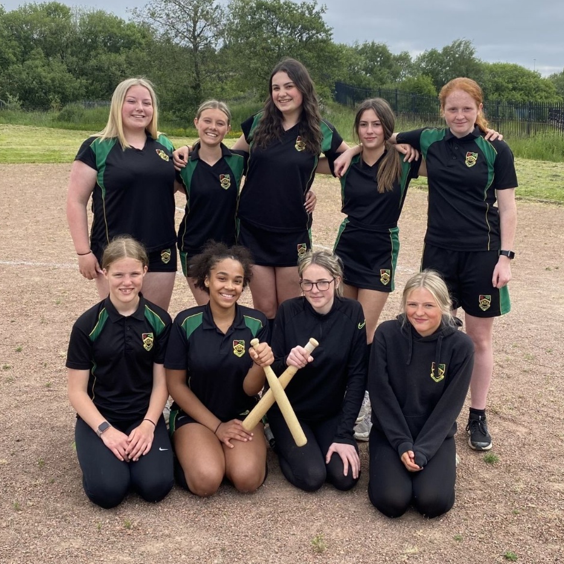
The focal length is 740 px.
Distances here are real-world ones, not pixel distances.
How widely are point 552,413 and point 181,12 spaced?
37.0 meters

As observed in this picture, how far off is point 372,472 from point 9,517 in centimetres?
173

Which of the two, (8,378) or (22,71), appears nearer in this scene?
(8,378)

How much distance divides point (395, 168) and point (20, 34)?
7438 cm

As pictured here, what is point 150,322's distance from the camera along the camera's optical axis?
3871 millimetres

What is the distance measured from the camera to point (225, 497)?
3.72m

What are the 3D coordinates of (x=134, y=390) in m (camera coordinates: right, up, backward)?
(-0.78, -0.57, -3.89)

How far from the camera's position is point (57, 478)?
3.84 m

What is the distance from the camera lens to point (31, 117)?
41.5 metres

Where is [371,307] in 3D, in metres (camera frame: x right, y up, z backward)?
(0.54, -0.15, -4.46)

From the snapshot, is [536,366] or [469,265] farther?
[536,366]

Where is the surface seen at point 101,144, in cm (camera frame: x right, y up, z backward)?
(-101, 77, -407)

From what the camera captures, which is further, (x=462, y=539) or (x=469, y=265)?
(x=469, y=265)

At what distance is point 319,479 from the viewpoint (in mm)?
3755

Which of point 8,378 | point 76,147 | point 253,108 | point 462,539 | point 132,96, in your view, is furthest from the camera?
point 253,108

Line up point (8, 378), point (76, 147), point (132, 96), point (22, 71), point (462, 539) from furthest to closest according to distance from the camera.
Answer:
1. point (22, 71)
2. point (76, 147)
3. point (8, 378)
4. point (132, 96)
5. point (462, 539)

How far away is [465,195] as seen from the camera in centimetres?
419

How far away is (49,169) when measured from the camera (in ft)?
58.4

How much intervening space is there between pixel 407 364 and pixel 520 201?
11.5 m

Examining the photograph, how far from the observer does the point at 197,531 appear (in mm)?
3373

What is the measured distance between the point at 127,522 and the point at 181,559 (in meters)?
0.42

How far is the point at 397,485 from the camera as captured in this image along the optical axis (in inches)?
138

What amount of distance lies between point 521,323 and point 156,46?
1367 inches
